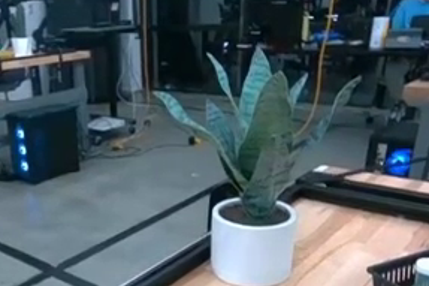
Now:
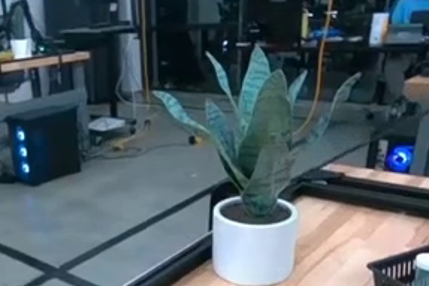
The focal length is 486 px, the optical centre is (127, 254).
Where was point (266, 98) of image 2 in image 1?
[267, 99]
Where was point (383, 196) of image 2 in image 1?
[382, 200]
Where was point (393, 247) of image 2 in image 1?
[392, 251]
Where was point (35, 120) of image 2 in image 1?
[34, 119]
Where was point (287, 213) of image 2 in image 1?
[286, 215]
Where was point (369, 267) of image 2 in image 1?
[369, 271]
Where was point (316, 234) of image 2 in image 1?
[314, 236]
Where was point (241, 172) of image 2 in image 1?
[241, 174]
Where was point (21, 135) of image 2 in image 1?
[21, 133]
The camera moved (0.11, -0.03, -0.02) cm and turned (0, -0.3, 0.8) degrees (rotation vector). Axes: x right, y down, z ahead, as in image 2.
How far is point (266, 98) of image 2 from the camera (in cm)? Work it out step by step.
In image 1: (267, 99)
Lens distortion: small
With the camera's turn undone = (267, 99) rotated by (0, 0.3, -0.8) degrees = (268, 97)
Parallax in x = 268 - 266 = 2 px, too small to triangulate
Depth by eye: about 45.1 cm
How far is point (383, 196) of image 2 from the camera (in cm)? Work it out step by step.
In image 1: (382, 200)
Lens distortion: small
With the camera's turn undone = (382, 200) rotated by (0, 0.3, -0.8) degrees = (384, 196)
Parallax in x = 384 - 383 = 1 px, too small to triangulate
Depth by eye: about 72.6 cm
